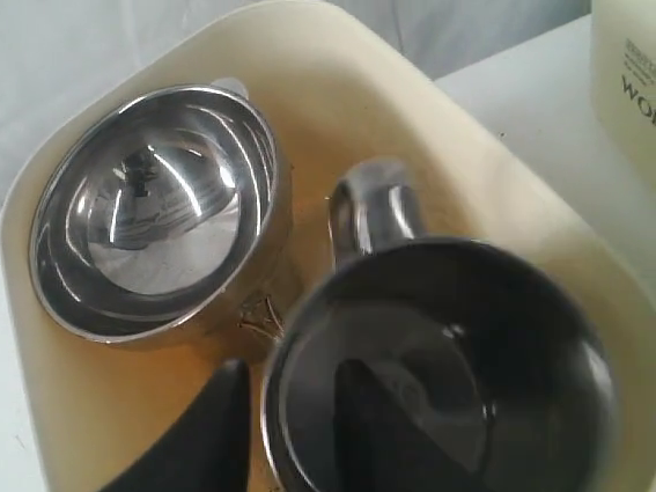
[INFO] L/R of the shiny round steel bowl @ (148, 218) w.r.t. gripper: Left
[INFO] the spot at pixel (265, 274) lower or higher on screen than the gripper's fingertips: Higher
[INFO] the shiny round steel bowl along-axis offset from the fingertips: 14.5 cm
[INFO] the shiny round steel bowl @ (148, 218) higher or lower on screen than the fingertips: Higher
